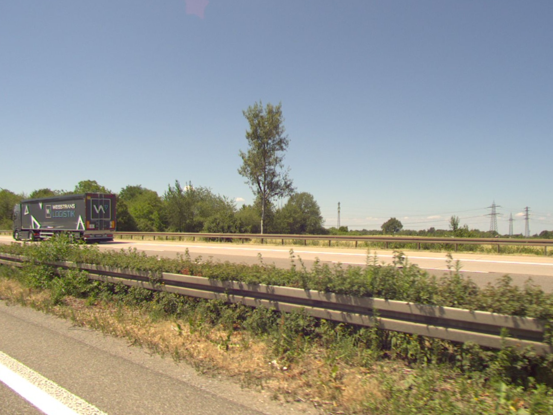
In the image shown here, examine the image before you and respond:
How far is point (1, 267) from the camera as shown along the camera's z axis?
39.6ft

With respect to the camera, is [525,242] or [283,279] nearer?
[283,279]

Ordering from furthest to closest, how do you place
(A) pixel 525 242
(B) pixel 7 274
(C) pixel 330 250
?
(C) pixel 330 250 > (A) pixel 525 242 > (B) pixel 7 274

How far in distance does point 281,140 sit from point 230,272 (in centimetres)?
2213

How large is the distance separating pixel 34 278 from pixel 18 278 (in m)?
0.41

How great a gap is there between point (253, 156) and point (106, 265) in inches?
1037

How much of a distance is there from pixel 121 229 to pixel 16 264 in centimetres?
2317

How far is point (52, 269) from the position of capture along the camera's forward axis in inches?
379

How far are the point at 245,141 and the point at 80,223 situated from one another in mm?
14755

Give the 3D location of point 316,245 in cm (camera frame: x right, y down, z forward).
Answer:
(283, 257, 2993)

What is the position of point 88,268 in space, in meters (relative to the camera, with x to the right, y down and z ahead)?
(-3.61, 1.14, 8.26)

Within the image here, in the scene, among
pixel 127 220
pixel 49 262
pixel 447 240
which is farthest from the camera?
pixel 127 220

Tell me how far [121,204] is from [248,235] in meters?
10.9

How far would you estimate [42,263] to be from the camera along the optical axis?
32.2 feet

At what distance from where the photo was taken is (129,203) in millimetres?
34352

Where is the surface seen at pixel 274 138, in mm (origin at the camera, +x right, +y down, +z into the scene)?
(-143, -5194, 33059)

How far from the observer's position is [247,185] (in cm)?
3469

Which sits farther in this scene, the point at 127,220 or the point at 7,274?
the point at 127,220

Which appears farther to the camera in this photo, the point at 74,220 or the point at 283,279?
the point at 74,220

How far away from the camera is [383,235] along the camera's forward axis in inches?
1082

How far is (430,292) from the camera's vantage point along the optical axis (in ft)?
30.8

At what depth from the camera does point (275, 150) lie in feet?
119

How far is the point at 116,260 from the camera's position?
7.95 metres
